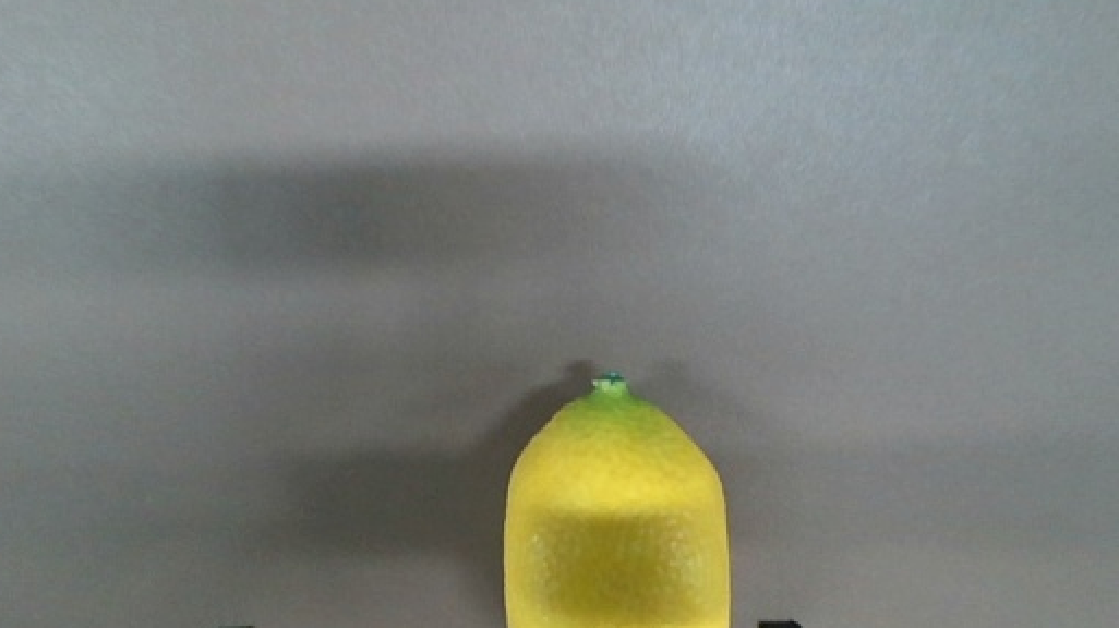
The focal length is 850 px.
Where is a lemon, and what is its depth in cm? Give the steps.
Position in the image: (616, 548)
Endpoints: (504, 549), (727, 549)
Apparent size = 727 - 504 = 223 px
Real size: about 5.4 cm
Depth = focal length * real size / apparent size = 850 * 5.4 / 223 = 20.6 cm
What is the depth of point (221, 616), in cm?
26.3
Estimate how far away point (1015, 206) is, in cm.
22.4
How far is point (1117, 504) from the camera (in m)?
0.241
